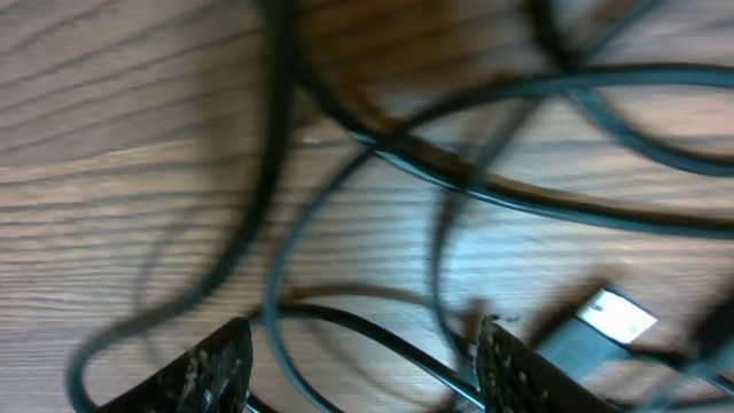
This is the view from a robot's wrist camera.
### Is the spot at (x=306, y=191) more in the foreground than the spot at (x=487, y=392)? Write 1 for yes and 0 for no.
0

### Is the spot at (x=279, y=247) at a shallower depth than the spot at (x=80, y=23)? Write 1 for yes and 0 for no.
0

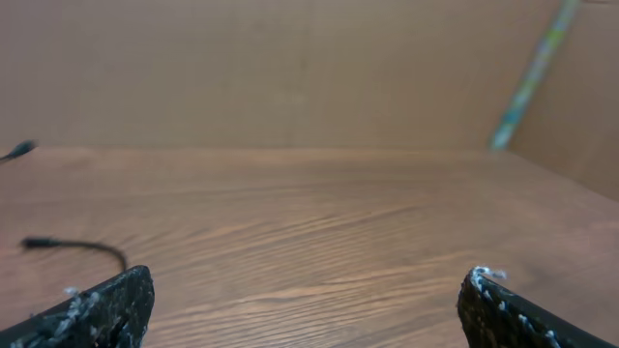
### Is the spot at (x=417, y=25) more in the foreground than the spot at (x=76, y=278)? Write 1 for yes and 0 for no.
0

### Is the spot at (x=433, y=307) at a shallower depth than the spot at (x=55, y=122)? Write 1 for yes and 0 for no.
1

